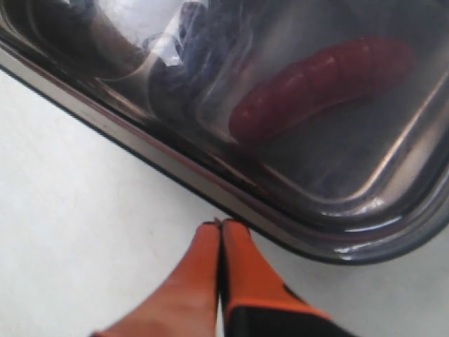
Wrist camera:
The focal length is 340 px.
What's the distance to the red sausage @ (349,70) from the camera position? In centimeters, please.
Depth: 17.0 centimeters.
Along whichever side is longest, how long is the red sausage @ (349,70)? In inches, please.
I'd say 4.0 inches.
